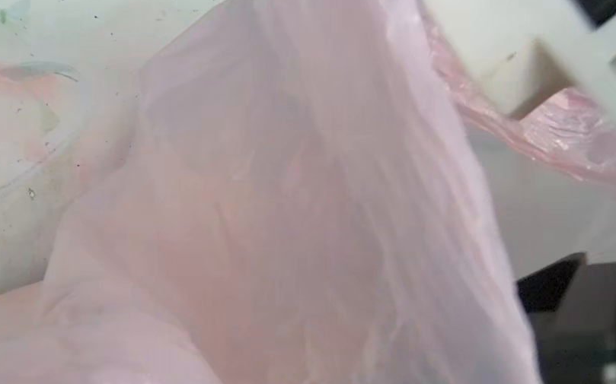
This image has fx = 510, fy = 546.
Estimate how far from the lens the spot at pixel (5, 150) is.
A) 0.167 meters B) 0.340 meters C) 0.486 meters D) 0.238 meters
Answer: B
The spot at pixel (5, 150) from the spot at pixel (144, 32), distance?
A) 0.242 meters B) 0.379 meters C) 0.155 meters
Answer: C
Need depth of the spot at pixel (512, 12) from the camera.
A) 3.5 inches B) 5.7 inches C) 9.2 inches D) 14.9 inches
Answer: A
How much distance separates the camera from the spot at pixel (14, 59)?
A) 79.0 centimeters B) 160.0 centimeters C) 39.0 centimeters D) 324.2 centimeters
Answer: C
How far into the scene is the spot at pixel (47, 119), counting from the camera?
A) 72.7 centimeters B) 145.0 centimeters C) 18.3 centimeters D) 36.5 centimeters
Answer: D
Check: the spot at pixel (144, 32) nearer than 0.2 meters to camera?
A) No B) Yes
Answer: A
